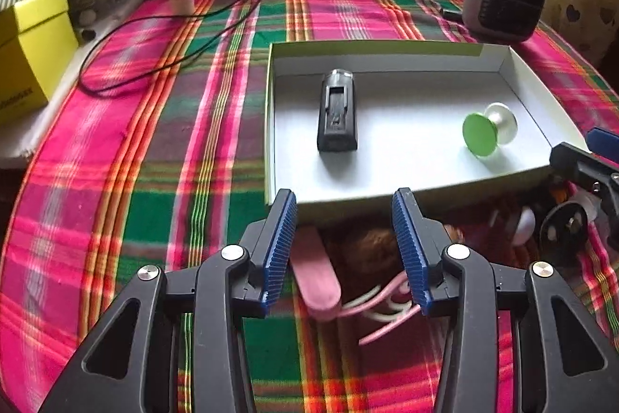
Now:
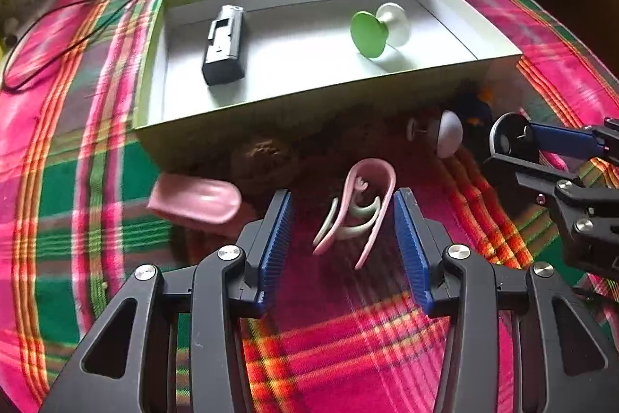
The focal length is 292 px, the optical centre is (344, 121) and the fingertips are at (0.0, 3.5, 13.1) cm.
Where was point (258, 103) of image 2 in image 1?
[384, 197]
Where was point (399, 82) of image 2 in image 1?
[501, 183]
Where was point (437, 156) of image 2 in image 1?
[511, 244]
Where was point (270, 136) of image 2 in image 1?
[388, 228]
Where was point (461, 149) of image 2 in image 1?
[530, 240]
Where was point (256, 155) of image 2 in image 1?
[376, 245]
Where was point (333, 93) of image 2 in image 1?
[449, 193]
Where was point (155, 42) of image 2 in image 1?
[269, 96]
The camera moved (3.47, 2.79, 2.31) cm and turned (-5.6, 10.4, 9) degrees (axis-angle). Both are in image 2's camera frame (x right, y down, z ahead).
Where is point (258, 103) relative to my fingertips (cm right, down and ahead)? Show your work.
Same point in image 1: (384, 197)
Lens distortion: small
Without the rotation = (384, 197) rotated by (5.6, -10.4, -9) degrees = (339, 164)
Parallax in x = 339 − 258 = 81 px
Pixels from centre = 339 − 344 = -5 px
Depth = (focal length × move right − pixels from centre × move ahead) / parallax = (292 × 3.47 − (-5) × 2.31) / 81 = (1013.24 − (-11.55)) / 81 = 1024.79 / 81 = 12.7 cm
Right of the camera = (x − centre x) × depth / focal length = (258 − 344) × 12.7 / 292 = -3.7 cm
Down from the camera = (y − centre y) × depth / focal length = (103 − 121) × 12.7 / 292 = -0.8 cm
From the fingertips = (right, down, depth) − fingertips = (-3.7, -0.8, 12.7) − (0.0, 3.5, 13.1) = (-3.7, -4.3, -0.4) cm
Between the fingers? no
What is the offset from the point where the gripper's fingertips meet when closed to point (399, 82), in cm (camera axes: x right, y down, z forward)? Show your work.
Same point in image 1: (501, 183)
Lens distortion: too large to triangulate
Depth by eye ≈ 14.6 cm
Right of the camera = (x − centre x) × depth / focal length = (399 − 344) × 14.6 / 292 = 2.8 cm
Down from the camera = (y − centre y) × depth / focal length = (82 − 121) × 14.6 / 292 = -1.9 cm
From the fingertips = (right, down, depth) − fingertips = (2.8, -1.9, 14.6) − (0.0, 3.5, 13.1) = (2.8, -5.4, 1.5) cm
Between the fingers? no
